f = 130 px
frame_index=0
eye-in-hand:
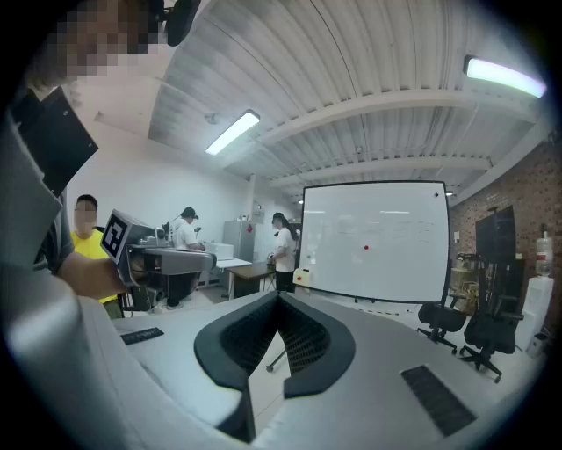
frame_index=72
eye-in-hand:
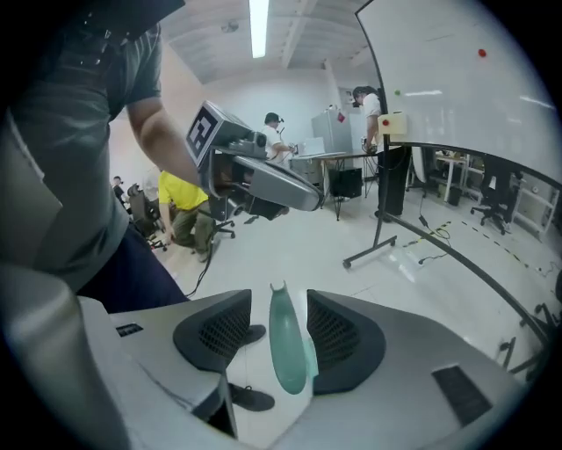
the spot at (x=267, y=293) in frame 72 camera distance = 3.4 feet
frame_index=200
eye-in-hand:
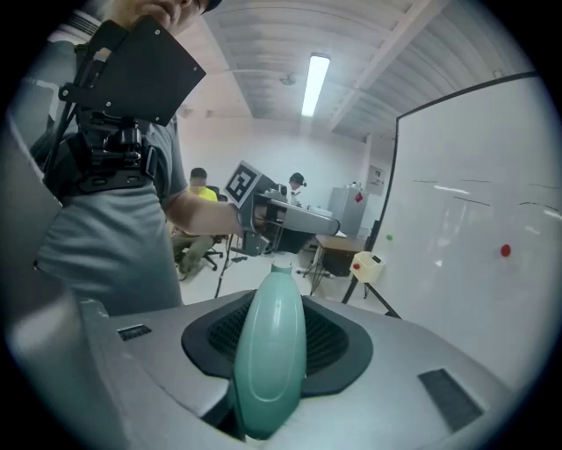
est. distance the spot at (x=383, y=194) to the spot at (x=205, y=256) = 14.4 feet
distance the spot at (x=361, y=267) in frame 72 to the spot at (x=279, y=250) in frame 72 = 2.8 feet
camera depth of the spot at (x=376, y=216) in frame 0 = 3.2 feet
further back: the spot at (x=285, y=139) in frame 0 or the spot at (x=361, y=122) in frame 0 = the spot at (x=285, y=139) in frame 0
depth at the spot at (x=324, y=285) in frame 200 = 6.8 feet
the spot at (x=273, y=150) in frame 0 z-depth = 9.6 feet
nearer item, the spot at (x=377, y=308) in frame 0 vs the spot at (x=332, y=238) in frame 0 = the spot at (x=332, y=238) in frame 0
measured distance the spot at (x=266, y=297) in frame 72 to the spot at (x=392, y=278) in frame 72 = 3.4 feet
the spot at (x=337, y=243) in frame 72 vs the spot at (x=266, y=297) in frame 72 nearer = the spot at (x=266, y=297) in frame 72
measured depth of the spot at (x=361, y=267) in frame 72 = 3.3 feet
